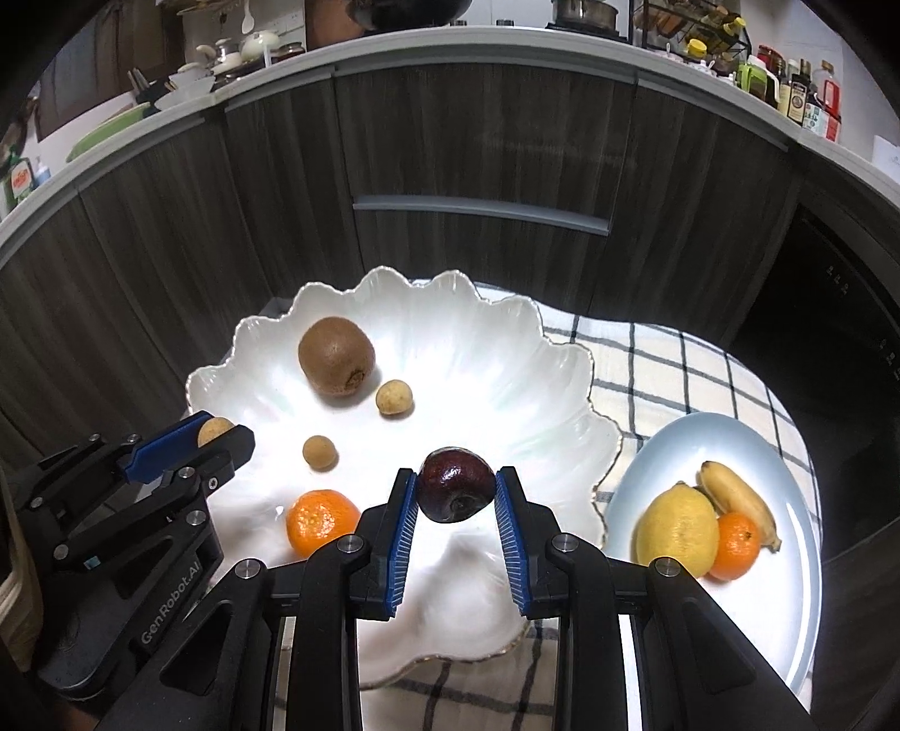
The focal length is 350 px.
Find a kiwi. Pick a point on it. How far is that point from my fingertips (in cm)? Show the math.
Where the fingertips would meet: pixel (458, 482), depth ≈ 12.9 cm
Kiwi: pixel (336, 356), depth ≈ 23.9 cm
Ahead = object depth - fingertip depth = 23.9 - 12.9 = 11.0 cm
Right of the fingertips ≈ -8.7 cm
Down from the fingertips ≈ -5.8 cm
Straight-line distance = √(ahead² + right² + down²) = √(11.0² + (-8.7)² + (-5.8)²) = 15.2 cm
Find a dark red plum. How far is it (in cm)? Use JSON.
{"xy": [456, 493], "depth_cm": 11.2}
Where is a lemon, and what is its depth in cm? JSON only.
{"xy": [678, 529], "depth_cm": 15.3}
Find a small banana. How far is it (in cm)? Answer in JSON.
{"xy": [737, 501], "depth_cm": 18.1}
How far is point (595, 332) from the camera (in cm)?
32.8
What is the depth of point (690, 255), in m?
0.606
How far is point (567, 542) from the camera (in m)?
0.076
